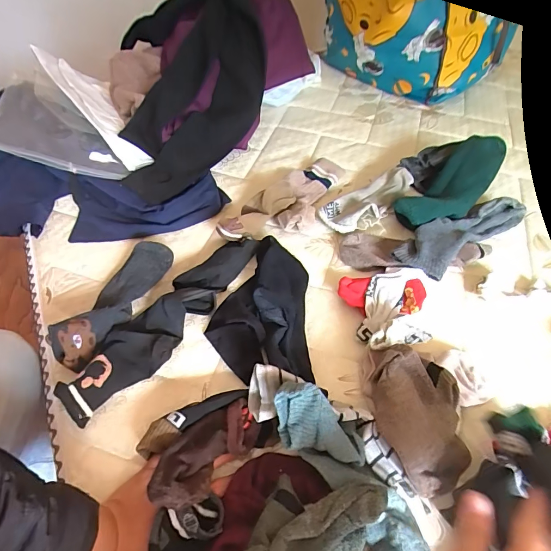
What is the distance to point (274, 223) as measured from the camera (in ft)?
2.101

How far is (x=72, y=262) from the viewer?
60.0 centimetres

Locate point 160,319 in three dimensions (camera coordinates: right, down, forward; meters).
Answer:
(-0.160, 0.061, 0.515)

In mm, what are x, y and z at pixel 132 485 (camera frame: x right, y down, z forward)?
(-157, 230, 405)

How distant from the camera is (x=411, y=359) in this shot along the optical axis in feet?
1.386

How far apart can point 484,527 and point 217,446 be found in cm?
25.7

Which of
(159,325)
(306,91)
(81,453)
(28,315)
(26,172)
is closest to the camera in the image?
(81,453)

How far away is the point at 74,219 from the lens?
649mm

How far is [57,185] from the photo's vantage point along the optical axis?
0.653 m

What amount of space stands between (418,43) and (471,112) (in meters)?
0.212

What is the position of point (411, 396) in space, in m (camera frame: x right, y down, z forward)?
(0.152, 0.135, 0.412)

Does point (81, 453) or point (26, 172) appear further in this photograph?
point (26, 172)

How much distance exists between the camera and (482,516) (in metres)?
0.270

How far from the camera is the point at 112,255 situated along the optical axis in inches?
23.80

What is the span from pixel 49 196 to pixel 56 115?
14.0 cm

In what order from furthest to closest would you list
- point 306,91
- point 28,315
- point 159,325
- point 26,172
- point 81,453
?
1. point 28,315
2. point 306,91
3. point 26,172
4. point 159,325
5. point 81,453

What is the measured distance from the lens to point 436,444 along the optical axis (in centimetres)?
39.4

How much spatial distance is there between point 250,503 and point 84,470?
8.02 inches

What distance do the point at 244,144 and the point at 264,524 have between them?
24.95 inches

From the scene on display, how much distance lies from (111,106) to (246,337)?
1.902ft

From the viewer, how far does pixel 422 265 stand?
551mm

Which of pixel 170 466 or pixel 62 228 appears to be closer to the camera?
pixel 170 466
